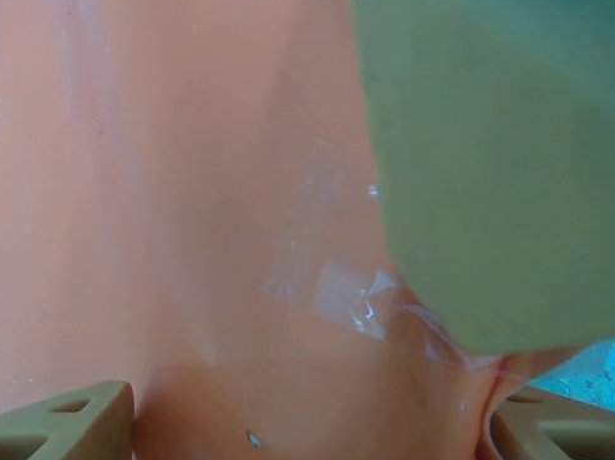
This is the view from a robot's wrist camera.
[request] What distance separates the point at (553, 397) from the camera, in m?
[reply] 0.081 m
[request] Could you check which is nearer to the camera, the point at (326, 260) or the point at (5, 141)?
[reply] the point at (326, 260)
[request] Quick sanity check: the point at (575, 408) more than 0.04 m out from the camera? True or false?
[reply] true
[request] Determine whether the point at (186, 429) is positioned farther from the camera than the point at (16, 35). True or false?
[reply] false
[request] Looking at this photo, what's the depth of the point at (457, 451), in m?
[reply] 0.071 m
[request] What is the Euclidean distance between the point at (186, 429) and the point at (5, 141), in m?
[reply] 0.088 m
